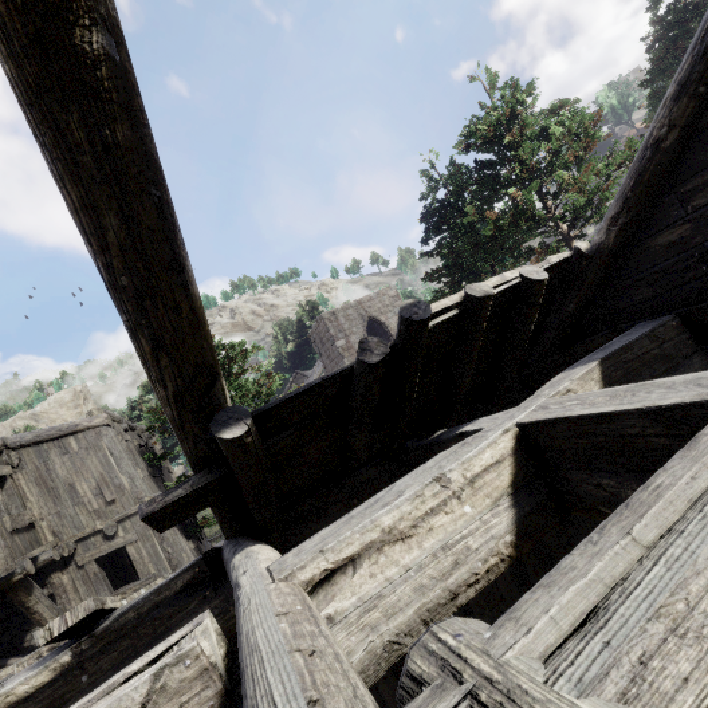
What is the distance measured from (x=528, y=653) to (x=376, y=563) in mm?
1795

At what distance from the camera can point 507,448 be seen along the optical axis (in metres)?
3.11

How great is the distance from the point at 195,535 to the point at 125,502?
521 cm

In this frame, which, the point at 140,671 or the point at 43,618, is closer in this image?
the point at 140,671

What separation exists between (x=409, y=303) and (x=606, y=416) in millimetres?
1751

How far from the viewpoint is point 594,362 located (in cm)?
361

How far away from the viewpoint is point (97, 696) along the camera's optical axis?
2.34 metres

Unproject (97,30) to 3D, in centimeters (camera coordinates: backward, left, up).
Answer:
(-168, 98, 125)

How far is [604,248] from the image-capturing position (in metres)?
4.60

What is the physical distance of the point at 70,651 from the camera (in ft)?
13.6

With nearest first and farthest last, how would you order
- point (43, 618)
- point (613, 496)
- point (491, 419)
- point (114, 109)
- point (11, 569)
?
point (114, 109) < point (613, 496) < point (491, 419) < point (11, 569) < point (43, 618)

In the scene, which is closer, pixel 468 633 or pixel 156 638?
pixel 468 633

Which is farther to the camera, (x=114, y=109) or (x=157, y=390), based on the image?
(x=157, y=390)

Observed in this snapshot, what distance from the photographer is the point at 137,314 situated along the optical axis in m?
2.50

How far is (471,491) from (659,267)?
3.34 meters

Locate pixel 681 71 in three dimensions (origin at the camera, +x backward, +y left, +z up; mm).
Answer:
(-3519, -2874, 2468)

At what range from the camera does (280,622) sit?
1902 mm

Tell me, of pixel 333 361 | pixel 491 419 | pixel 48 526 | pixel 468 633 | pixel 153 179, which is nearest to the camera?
pixel 468 633

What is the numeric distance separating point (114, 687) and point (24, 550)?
9973 millimetres

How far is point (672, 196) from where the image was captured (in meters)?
4.00

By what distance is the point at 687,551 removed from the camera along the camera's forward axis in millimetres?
1035

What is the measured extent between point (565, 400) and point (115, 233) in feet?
9.75

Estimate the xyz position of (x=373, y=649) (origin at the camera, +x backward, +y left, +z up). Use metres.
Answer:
(-2.52, -0.12, -1.70)
